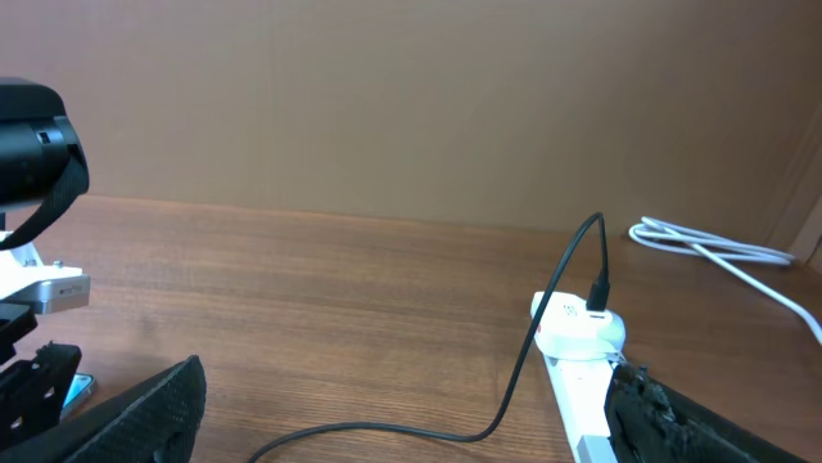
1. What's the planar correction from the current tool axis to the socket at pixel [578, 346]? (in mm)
Shift 139 mm to the right and 156 mm down.
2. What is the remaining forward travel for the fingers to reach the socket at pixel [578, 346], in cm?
Something like 19.9 cm.
